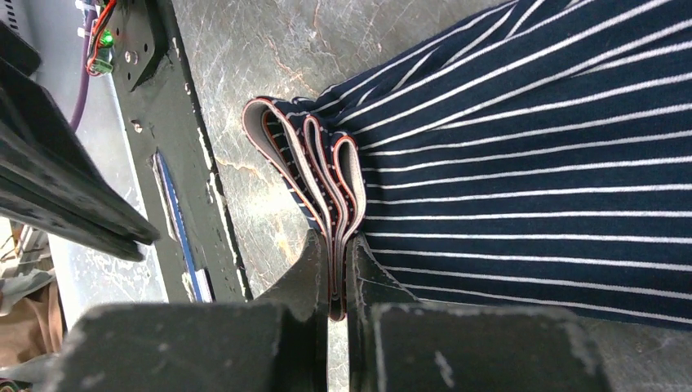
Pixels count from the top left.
Q: If you stretched a string from the point at (96, 258) straight to the point at (169, 224), how long would it be?
A: A string stretched from the point at (96, 258) to the point at (169, 224) would measure 23.0 centimetres.
Q: If you stretched a string from the point at (185, 102) straight to the point at (343, 362), how long would it be?
A: A string stretched from the point at (185, 102) to the point at (343, 362) would measure 19.7 centimetres.
Q: If you stretched a string from the point at (410, 227) straight to the point at (120, 206), how long would it be?
A: A string stretched from the point at (410, 227) to the point at (120, 206) would measure 9.4 centimetres.
Q: Taking 20 centimetres as the threshold, is the point at (387, 265) beyond it from the camera? True or false?
A: False.
Q: What's the camera's distance to the point at (343, 362)?
A: The estimated depth of the point at (343, 362) from the camera is 17.3 centimetres.
Q: I want to know how far the point at (410, 227) is from the camera.
A: The distance from the camera to the point at (410, 227) is 13.0 centimetres.
Q: Assess if the point at (120, 206) is at a larger distance from the camera than the point at (96, 258). True or false?
A: False.
Q: Compute the depth of the point at (169, 224) in camera coordinates.
A: The estimated depth of the point at (169, 224) from the camera is 27.6 centimetres.
